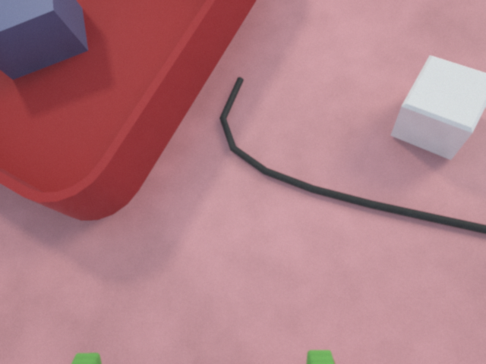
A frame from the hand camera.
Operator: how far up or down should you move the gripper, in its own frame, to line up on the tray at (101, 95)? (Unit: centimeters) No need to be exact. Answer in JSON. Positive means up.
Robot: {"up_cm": 5}
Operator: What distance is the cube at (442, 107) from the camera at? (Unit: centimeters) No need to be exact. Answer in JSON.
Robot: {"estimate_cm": 17}
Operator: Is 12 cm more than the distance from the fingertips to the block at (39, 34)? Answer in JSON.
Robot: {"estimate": false}
